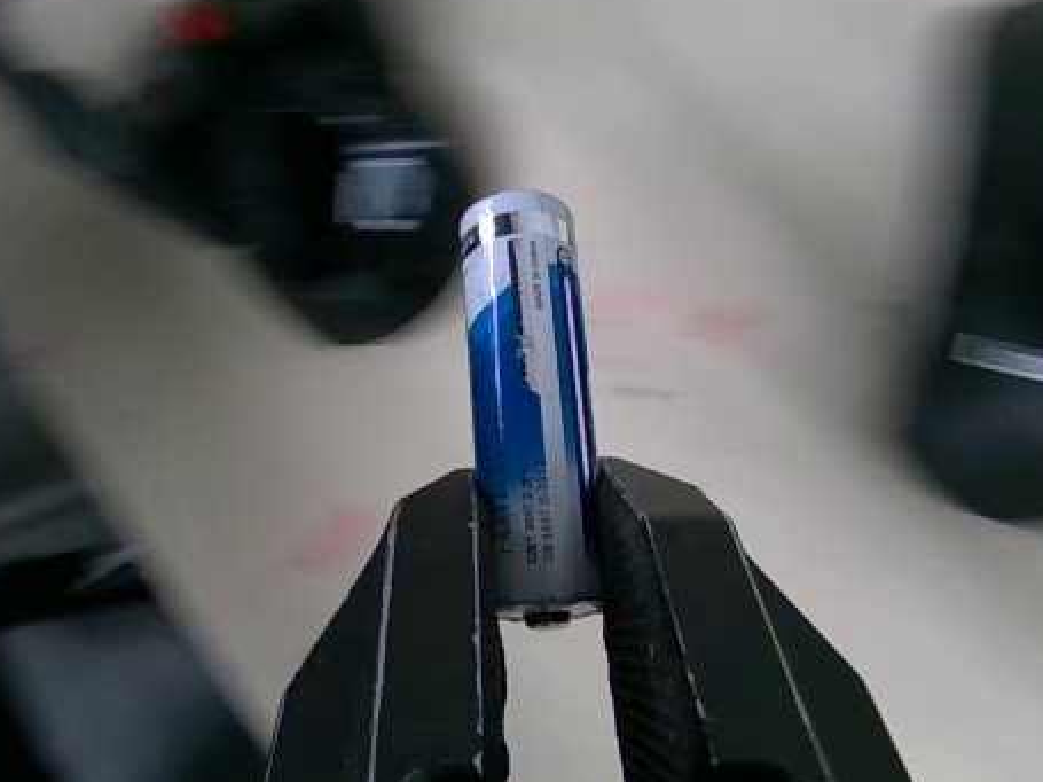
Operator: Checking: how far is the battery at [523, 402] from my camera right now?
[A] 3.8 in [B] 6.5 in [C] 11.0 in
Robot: [A] 3.8 in
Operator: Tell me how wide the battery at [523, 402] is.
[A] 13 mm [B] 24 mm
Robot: [A] 13 mm
